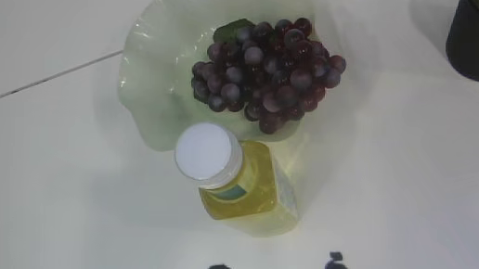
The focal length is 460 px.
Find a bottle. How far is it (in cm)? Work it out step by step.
Location: (245, 191)
Opposite edges: (203, 202), (271, 157)
Size in pixels = √((271 - 203)² + (202 - 157)²) = 82 px
Physical size ≈ 6.3 cm
Depth = focal length × physical size / size in pixels = 460 × 6.3 / 82 = 35.3 cm
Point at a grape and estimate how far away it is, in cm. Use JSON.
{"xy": [292, 35], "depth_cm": 41.5}
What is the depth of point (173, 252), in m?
0.487
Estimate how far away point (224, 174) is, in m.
0.286
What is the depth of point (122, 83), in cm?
49.8
